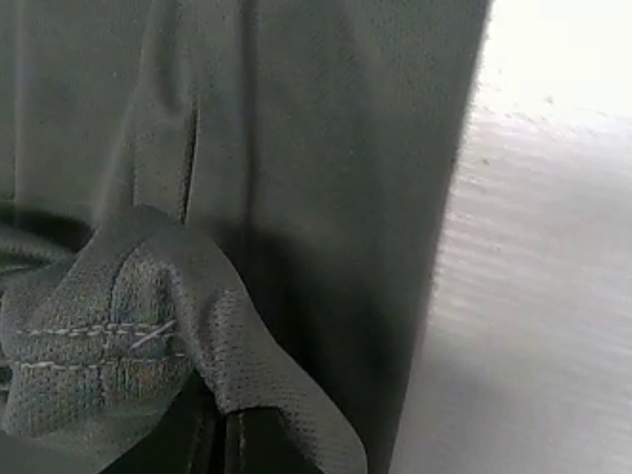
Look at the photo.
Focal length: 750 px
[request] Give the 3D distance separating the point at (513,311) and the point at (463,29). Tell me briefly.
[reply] As the crow flies, the point at (513,311) to the point at (463,29) is 7.0 cm.
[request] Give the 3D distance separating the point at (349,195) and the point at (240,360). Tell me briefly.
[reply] As the crow flies, the point at (349,195) to the point at (240,360) is 8.2 cm.
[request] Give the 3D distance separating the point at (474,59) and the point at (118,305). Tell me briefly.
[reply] As the crow flies, the point at (474,59) to the point at (118,305) is 10.5 cm.
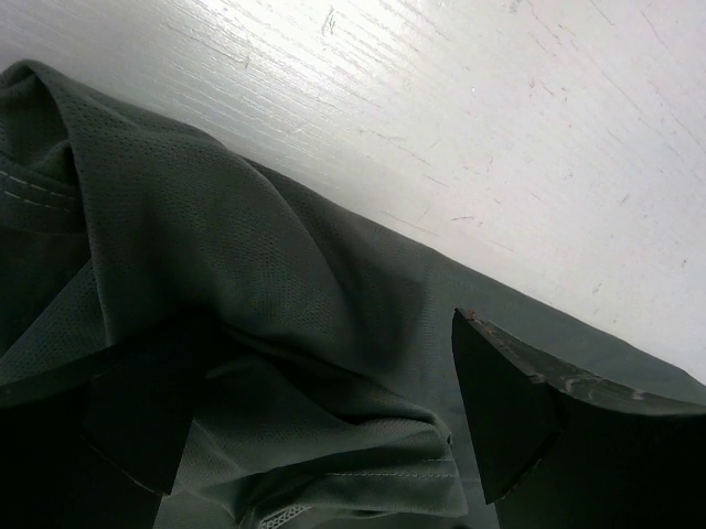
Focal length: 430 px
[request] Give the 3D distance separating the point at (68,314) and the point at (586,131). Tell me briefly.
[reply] As the crow flies, the point at (68,314) to the point at (586,131) is 19.9 cm.
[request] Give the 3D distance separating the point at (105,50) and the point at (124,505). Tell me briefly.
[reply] As the crow flies, the point at (105,50) to the point at (124,505) is 10.7 cm.
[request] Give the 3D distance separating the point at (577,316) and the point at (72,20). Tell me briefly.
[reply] As the crow flies, the point at (577,316) to the point at (72,20) is 25.8 cm.
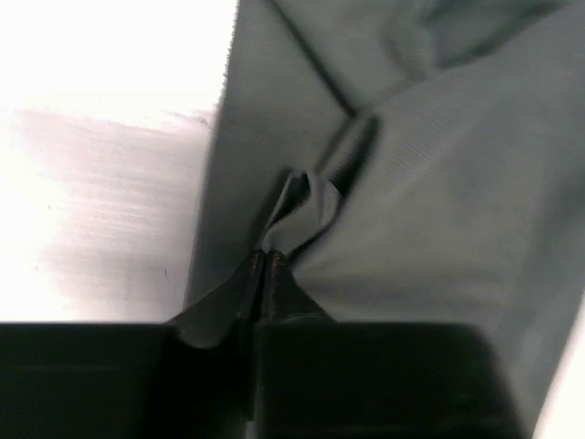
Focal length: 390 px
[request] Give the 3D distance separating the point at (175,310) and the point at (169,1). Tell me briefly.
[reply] As the crow flies, the point at (175,310) to the point at (169,1) is 11.5 cm.
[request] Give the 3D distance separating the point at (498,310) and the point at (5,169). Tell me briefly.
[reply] As the crow flies, the point at (498,310) to the point at (5,169) is 22.5 cm.
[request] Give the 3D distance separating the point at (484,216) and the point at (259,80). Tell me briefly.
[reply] As the crow flies, the point at (484,216) to the point at (259,80) is 11.9 cm.
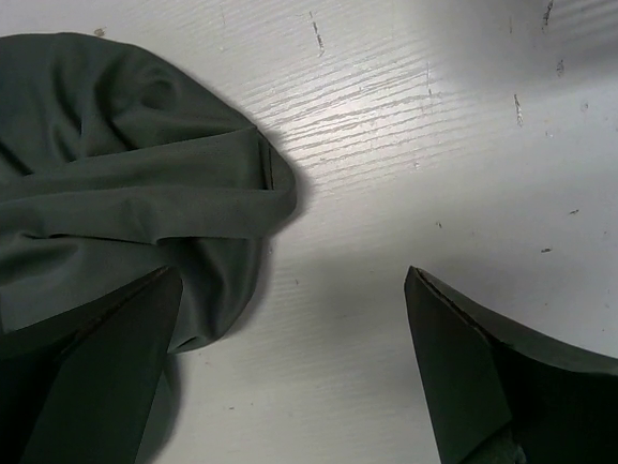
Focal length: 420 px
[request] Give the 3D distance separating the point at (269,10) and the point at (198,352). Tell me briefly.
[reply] As the crow flies, the point at (269,10) to the point at (198,352) is 19.6 cm.
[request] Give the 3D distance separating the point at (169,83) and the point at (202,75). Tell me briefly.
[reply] As the crow flies, the point at (169,83) to the point at (202,75) is 2.0 cm.
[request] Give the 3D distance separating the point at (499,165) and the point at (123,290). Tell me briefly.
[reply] As the crow flies, the point at (499,165) to the point at (123,290) is 17.4 cm.
